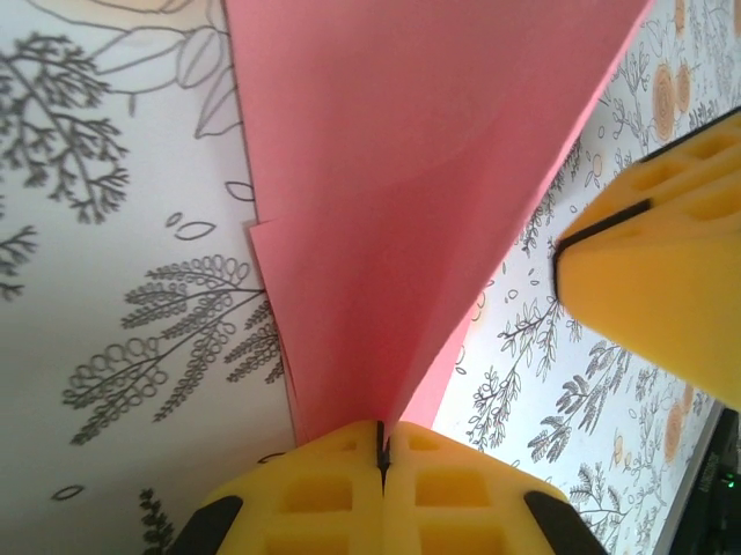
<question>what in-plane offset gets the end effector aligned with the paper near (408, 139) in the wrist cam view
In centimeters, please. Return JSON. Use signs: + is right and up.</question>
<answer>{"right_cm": 0.5, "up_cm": 5.8}</answer>
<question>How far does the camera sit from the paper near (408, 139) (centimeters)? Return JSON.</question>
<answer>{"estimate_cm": 8.8}</answer>
